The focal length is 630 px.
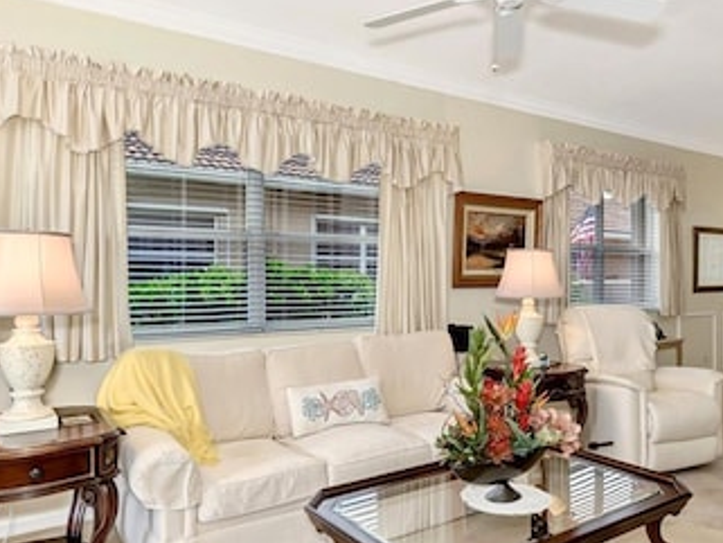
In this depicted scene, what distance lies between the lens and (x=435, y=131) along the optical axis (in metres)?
4.40

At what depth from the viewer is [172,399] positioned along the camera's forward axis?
302cm

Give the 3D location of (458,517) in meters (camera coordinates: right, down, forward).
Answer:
(0.36, 0.89, 2.26)

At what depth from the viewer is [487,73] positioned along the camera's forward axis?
4.47m

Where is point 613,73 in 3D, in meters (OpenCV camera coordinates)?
(1.91, -1.49, 4.58)

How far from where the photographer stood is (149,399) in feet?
9.77

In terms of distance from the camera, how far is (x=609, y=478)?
254 centimetres

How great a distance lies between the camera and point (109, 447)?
101 inches

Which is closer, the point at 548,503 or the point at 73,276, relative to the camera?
the point at 548,503

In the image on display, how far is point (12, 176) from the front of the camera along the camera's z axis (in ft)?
10.2

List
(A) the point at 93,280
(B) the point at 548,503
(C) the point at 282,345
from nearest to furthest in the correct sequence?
1. (B) the point at 548,503
2. (A) the point at 93,280
3. (C) the point at 282,345

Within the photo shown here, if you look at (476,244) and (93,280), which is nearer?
(93,280)

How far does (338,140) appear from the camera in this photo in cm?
400

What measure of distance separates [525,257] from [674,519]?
71.8 inches

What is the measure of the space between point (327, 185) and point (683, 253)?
4133 millimetres

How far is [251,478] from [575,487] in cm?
134

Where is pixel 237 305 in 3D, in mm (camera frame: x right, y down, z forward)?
(-728, 204, 3824)

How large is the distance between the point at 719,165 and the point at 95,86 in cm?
629

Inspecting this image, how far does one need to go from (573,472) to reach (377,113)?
2.59 meters

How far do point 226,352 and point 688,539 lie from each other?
259cm

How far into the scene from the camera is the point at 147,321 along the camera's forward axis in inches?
139

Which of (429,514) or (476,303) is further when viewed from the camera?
(476,303)

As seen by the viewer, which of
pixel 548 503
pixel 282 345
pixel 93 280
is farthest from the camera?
pixel 282 345
